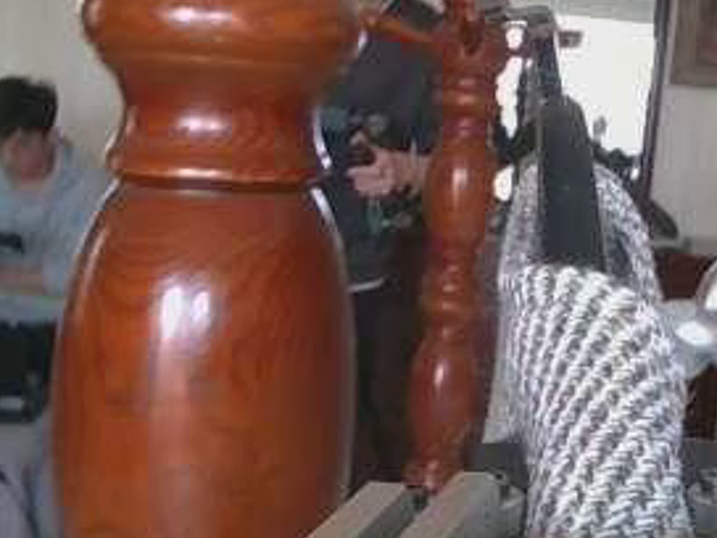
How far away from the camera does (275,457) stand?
0.280 meters

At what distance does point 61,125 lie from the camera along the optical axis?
375.3 cm

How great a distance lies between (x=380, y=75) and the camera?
200.1 centimetres

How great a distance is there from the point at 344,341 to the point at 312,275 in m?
0.025

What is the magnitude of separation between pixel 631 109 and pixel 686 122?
0.200 m

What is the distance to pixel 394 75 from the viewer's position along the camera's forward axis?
200.4 centimetres

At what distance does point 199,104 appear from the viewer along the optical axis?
27.0 cm

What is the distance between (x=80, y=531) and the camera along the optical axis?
29.2cm

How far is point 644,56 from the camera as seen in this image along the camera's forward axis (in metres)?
3.364

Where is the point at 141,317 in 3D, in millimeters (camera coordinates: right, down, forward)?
(-53, 12, 271)

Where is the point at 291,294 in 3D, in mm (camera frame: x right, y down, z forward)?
(-16, 6, 277)

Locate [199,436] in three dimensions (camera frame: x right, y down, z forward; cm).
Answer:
(-3.8, 4.1, 27.0)

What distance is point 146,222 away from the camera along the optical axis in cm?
27.6

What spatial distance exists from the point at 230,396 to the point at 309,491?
40 millimetres

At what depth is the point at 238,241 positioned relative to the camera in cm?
27.3
